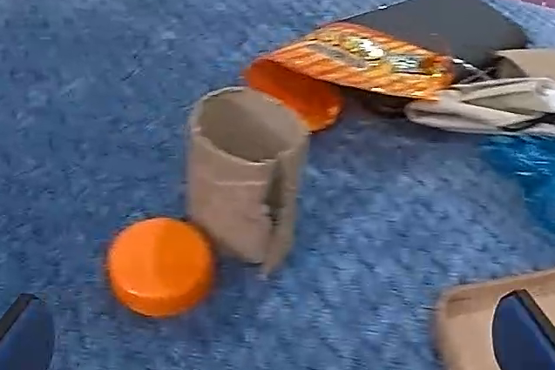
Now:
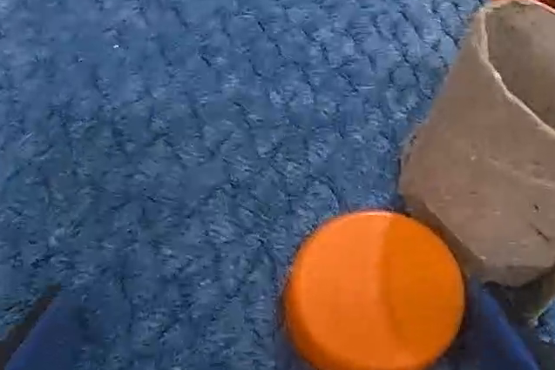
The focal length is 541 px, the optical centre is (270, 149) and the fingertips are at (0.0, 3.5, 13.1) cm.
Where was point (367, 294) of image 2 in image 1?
[148, 262]
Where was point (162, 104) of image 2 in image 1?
[48, 171]
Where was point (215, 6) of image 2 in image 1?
[85, 113]
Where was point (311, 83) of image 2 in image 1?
[139, 155]
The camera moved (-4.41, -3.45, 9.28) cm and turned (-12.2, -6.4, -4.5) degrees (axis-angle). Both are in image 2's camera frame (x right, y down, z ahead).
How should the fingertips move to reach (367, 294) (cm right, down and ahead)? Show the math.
In image 1: (148, 262)
Lens distortion: small
Corrected for the turn = (148, 262) rotated by (12.2, 6.4, 4.5) degrees = (208, 137)
Parallax in x = 208 - 367 = -159 px
Pixels from centre = 208 - 270 = -62 px
Depth = (focal length × move right - pixels from centre × move ahead) / parallax = (541 × (-4.41) - (-62) × 9.28) / (-159) = (-2385.81 - (-575.36)) / (-159) = -1810.45 / (-159) = 11.4 cm
Right of the camera ≈ 2.1 cm
Down from the camera ≈ 3.2 cm
From the fingertips = (right, down, depth) - fingertips = (2.1, 3.2, 11.4) - (0.0, 3.5, 13.1) = (2.1, -0.3, -1.7) cm
Between the fingers? maybe
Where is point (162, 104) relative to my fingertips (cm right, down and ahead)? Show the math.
In image 1: (48, 171)
Lens distortion: large, but it has little effect on this depth
Corrected for the turn = (48, 171) rotated by (12.2, 6.4, 4.5) degrees = (116, 41)
Parallax in y = 41 - 104 = -63 px
Pixels from centre = 41 - 149 = -108 px
Depth = (focal length × move down - pixels from centre × move ahead) / parallax = (541 × (-3.45) - (-108) × 9.28) / (-63) = (-1866.45 - (-1002.24)) / (-63) = -864.21 / (-63) = 13.7 cm
Right of the camera = (x - centre x) × depth / focal length = (162 - 270) × 13.7 / 541 = -2.7 cm
Down from the camera = (y - centre y) × depth / focal length = (104 - 149) × 13.7 / 541 = -1.1 cm
From the fingertips = (right, down, depth) - fingertips = (-2.7, -1.1, 13.7) - (0.0, 3.5, 13.1) = (-2.7, -4.6, 0.6) cm
Between the fingers? no
